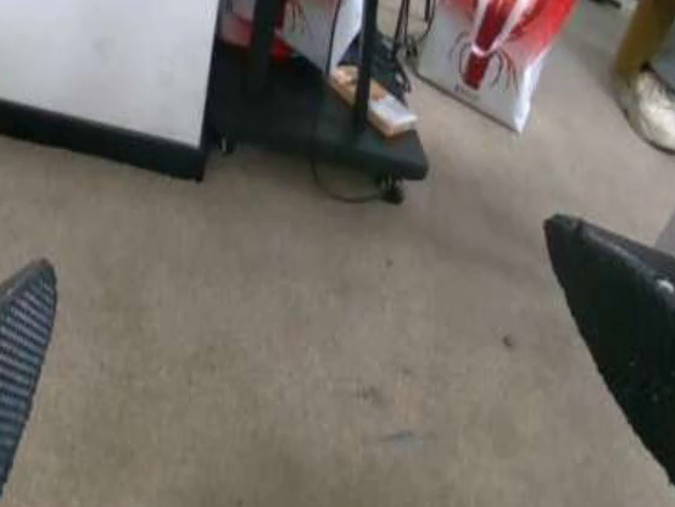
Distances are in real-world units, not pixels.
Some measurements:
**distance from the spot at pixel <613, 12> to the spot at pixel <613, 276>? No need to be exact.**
307 centimeters

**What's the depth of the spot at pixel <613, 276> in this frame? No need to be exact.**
10 centimeters

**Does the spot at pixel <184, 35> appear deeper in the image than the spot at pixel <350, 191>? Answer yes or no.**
no

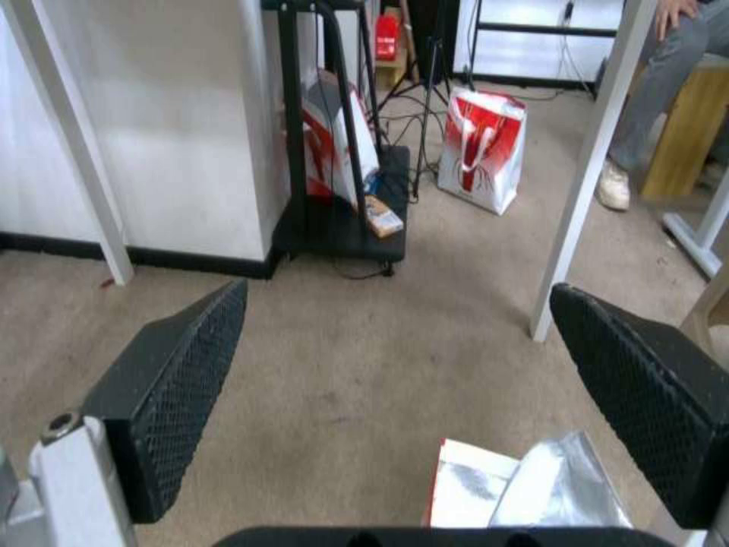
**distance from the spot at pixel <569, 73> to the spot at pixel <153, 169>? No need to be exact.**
272 centimeters

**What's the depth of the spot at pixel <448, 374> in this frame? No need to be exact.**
92 centimeters

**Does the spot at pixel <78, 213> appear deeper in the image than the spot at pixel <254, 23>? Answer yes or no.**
yes

